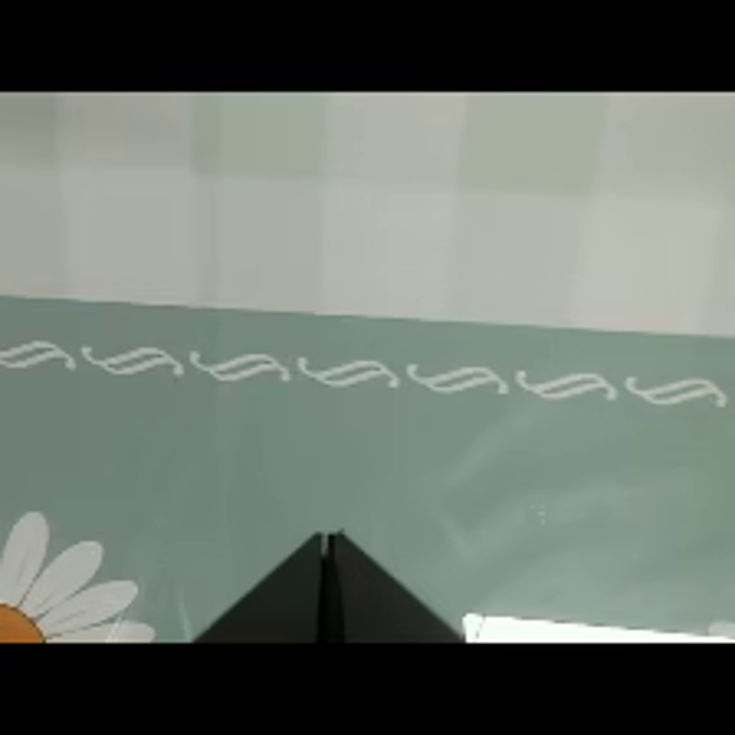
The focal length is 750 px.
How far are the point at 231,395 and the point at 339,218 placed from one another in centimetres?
6.9

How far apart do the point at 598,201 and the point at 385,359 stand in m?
0.08

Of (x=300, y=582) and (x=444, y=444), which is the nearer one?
(x=300, y=582)

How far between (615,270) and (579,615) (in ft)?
0.42

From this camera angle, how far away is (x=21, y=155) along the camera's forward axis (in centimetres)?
23.0

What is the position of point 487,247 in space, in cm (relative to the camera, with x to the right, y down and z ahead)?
(5.3, -5.1, 23.8)

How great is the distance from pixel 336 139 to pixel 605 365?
115 mm

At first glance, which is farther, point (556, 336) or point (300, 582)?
point (556, 336)

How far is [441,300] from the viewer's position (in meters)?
0.24

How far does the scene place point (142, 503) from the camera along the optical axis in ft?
0.89

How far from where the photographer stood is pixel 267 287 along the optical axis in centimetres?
24.3

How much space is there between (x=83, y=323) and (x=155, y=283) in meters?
0.03

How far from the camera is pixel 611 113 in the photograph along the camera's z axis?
8.96 inches

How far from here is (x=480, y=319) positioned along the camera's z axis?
246mm

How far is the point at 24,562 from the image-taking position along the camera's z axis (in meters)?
0.28

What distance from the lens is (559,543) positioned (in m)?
0.27

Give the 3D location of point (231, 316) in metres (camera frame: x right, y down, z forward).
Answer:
(-0.029, -0.030, 0.247)

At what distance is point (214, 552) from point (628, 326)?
16.4 cm

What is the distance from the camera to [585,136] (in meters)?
0.23

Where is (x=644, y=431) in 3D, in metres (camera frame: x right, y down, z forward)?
(0.111, 0.008, 0.256)
